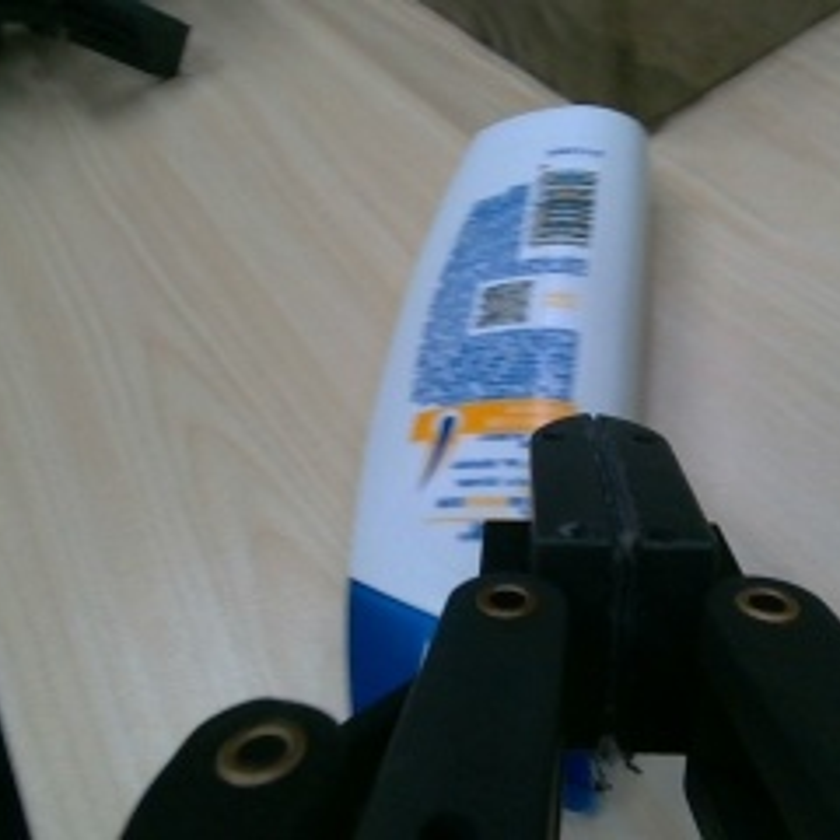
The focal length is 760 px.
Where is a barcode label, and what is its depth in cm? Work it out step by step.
Location: (561, 222)
Opposite edges: (535, 206), (594, 211)
Span in pixels = √((594 − 535)² + (211 − 206)²) = 59 px
Actual span ≈ 1.4 cm
Distance from the camera = focal length × actual span / span in pixels = 760 × 1.4 / 59 = 18.0 cm
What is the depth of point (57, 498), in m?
0.20
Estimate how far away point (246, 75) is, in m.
0.30
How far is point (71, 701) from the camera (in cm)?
17.2
